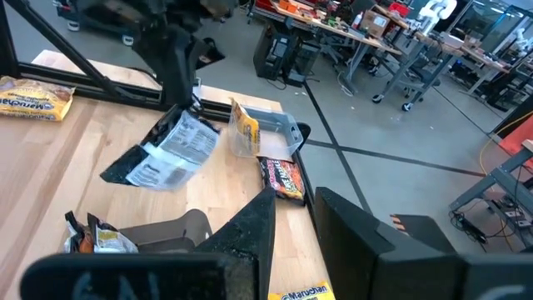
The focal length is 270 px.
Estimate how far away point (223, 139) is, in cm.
76.4
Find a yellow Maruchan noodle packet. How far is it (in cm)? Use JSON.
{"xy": [246, 123], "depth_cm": 67.9}
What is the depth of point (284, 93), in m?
2.99
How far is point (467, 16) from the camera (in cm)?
490.9
